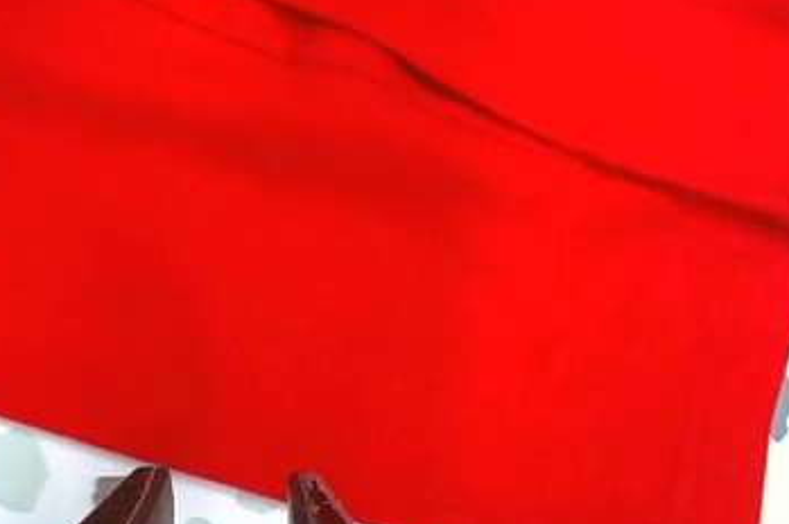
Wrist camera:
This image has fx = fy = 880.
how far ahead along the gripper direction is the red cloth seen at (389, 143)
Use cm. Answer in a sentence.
To be level with the red cloth seen at (389, 143), the gripper must still advance 10.1 centimeters.
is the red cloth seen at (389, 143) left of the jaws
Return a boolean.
False
